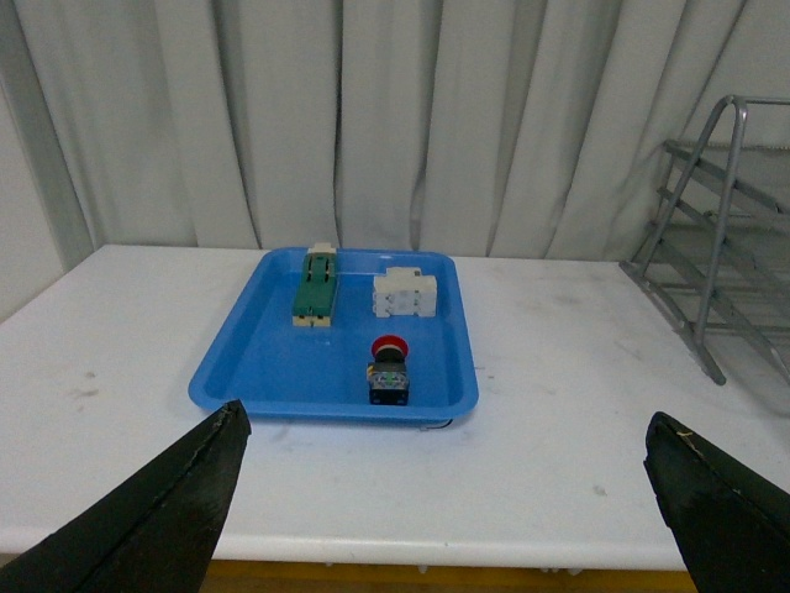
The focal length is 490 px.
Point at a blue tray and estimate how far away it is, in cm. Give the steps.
Position in the image: (247, 358)
Endpoints: (222, 328), (468, 341)
Span in the image = sqrt((468 - 222)**2 + (341 - 328)**2) = 246 px
True span ~ 26.0 cm
Depth = focal length * true span / span in the image = 490 * 26.0 / 246 = 51.8 cm
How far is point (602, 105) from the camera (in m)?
0.60
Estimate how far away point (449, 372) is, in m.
0.51
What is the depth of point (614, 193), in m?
0.67
